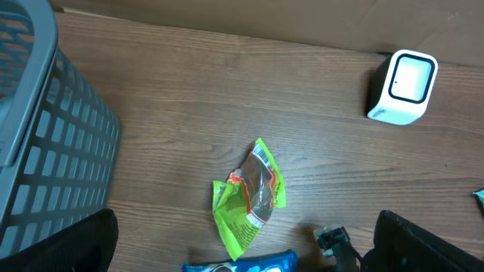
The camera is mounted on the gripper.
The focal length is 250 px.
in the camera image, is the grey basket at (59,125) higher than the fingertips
Yes.
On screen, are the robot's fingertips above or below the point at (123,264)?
Above.
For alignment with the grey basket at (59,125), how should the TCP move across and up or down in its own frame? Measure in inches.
Left: 8.2 in, down: 1.5 in.
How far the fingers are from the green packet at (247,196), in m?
0.319 m.
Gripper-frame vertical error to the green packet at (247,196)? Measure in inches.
Down: 7.7 in.
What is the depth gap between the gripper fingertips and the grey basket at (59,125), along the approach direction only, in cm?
18.0 cm.
